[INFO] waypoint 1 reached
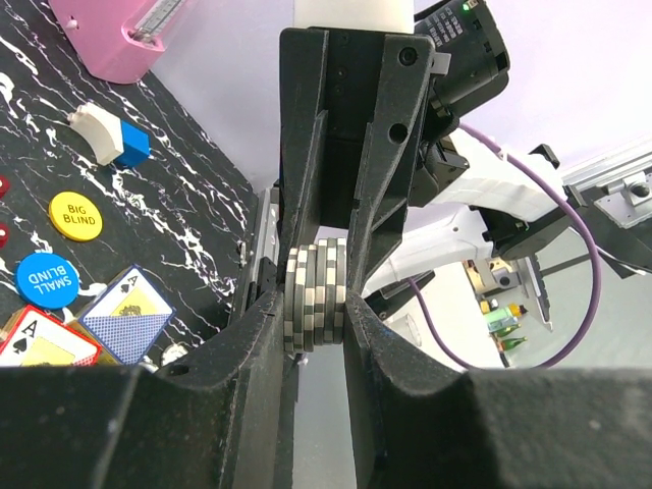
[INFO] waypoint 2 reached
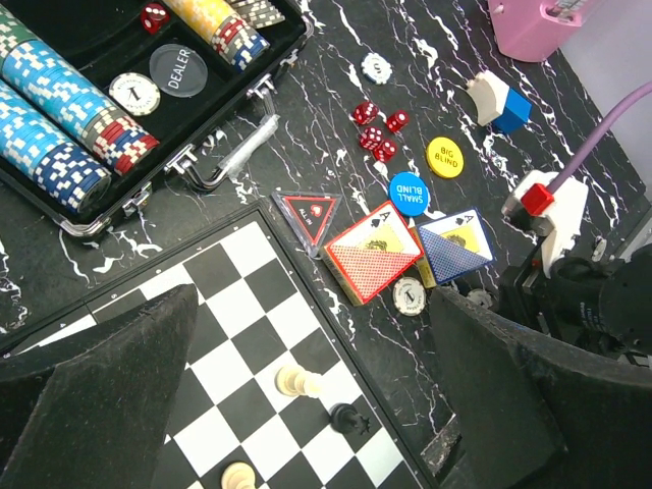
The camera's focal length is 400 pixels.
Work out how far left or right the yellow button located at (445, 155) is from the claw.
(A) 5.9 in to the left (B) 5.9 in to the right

B

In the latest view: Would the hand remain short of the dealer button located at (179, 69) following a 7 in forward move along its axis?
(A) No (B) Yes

B

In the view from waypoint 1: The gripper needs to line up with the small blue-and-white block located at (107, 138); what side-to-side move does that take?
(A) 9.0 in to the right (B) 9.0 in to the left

B

